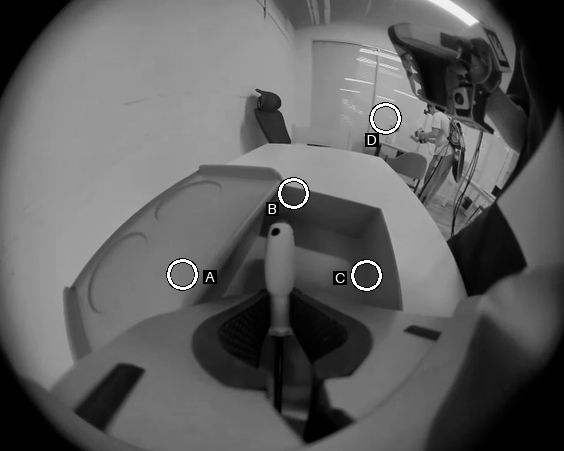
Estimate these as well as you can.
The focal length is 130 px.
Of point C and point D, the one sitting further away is point D.
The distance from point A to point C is 166 mm.
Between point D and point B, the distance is 2877 mm.
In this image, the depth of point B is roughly 157 mm.
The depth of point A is 73 mm.
